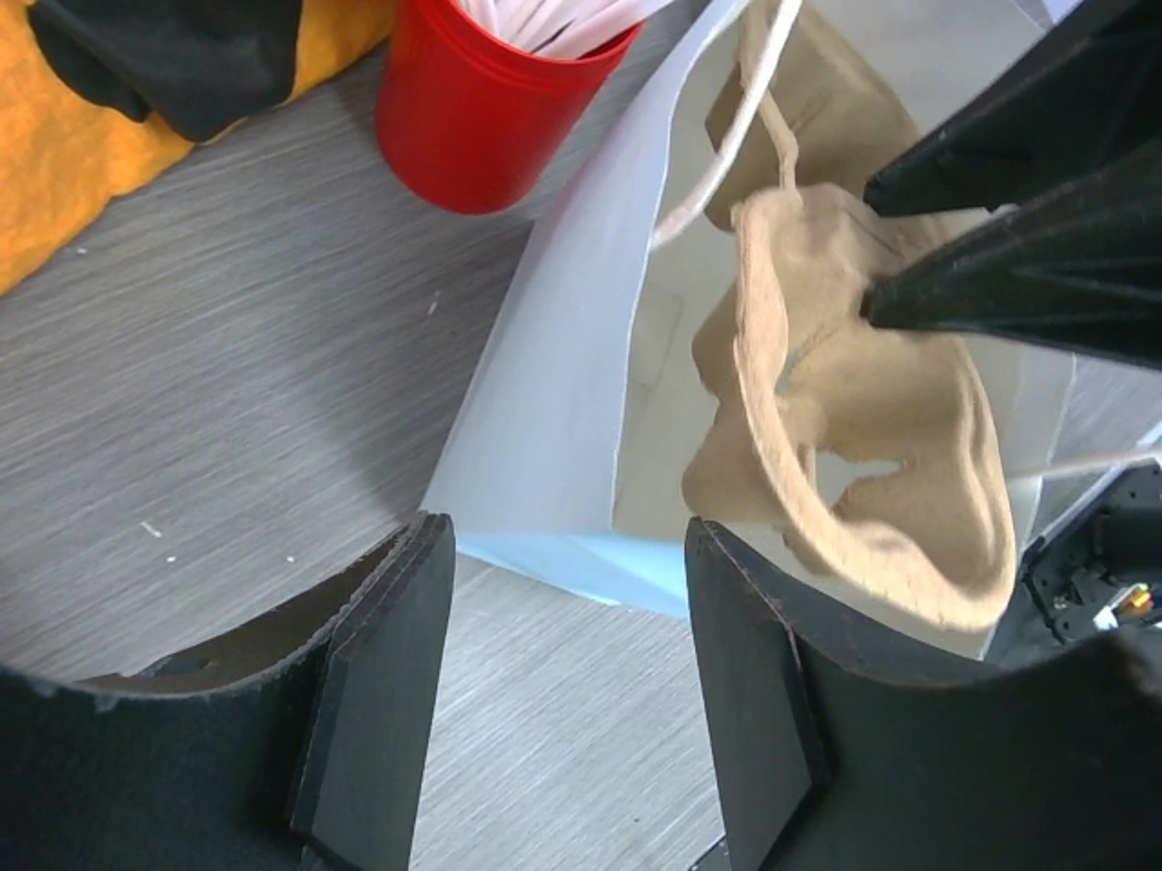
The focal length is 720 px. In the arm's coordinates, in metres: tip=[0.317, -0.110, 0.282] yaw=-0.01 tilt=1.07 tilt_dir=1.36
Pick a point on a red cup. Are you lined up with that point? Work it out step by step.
Red cup: pixel (482, 109)
Going straight down, the gripper lands at: (404, 543)
Gap right in the picture ≈ 0.014 m
Gap up in the picture ≈ 0.199 m
Picture right, in the arm's axes = (cos(yaw), sin(yaw)) = (cos(-0.01), sin(-0.01)) = (1.000, -0.010)
Picture up, in the arm's axes = (-sin(yaw), cos(yaw)) = (0.010, 1.000)
Move = gap right × picture right + gap up × picture up = 0.014 × (1.000, -0.010) + 0.199 × (0.010, 1.000) = (0.016, 0.199) m
Target = tip + move = (0.317, -0.110) + (0.016, 0.199) = (0.333, 0.089) m
Distance to move = √(0.016² + 0.199²) = 0.200 m
Lined up (within 0.02 m)? 0.200 ≥ 0.02, so no
